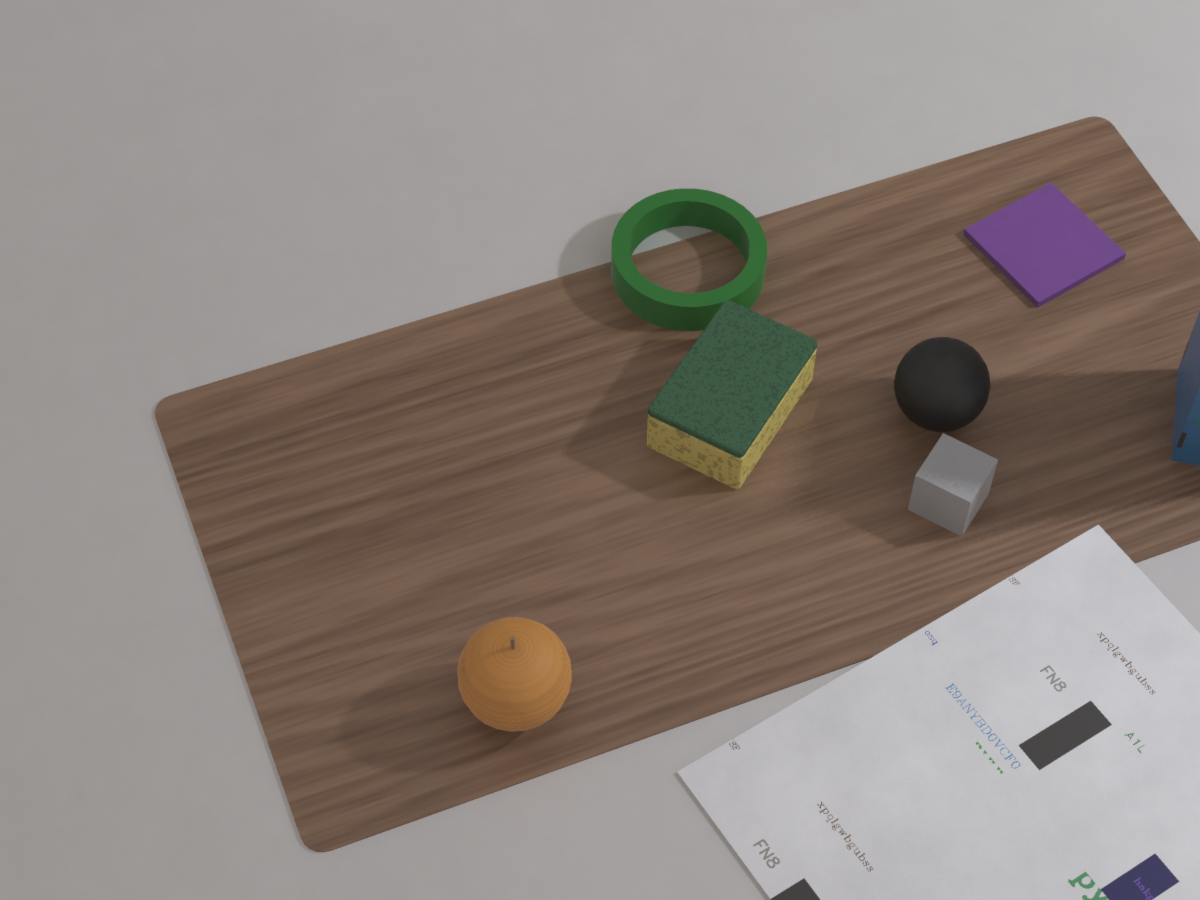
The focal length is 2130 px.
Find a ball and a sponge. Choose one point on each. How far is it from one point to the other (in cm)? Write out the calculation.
Ball: at (942, 384), depth ≈ 123.8 cm
Sponge: at (731, 393), depth ≈ 124.9 cm
Gap across the image ≈ 12.2 cm
Depth gap = 124.9 - 123.8 = 1.1 cm
Total distance = √(gap across the image² + depth gap²) = √(12.2² + 1.1²) = 12.2 cm
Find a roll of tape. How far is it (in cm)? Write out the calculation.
Position in the image: (694, 214)
Opposite edges: (611, 259), (766, 259)
Span in pixels = 766 - 611 = 155 px
Physical span ≈ 9.7 cm
Distance = focal length × physical span / span in pixels = 2130 × 9.7 / 155 = 133.3 cm
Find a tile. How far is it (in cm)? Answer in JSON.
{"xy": [1044, 244], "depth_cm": 136.0}
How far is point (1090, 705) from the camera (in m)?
1.174
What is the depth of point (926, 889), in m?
1.111
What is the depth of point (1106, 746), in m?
1.159
